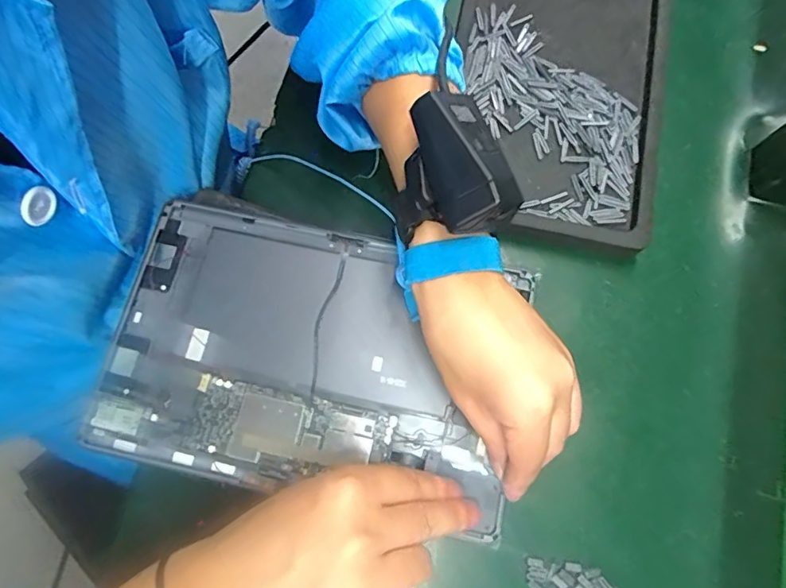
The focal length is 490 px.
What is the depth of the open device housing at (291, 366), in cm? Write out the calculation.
Opposite edges: (89, 406), (503, 510)
Actual size ≈ 27.0 cm
Apparent size = sqrt((503 - 89)^2 + (510 - 406)^2) = 427 px
Distance from the camera = focal length * actual size / apparent size = 490 * 27.0 / 427 = 31.0 cm
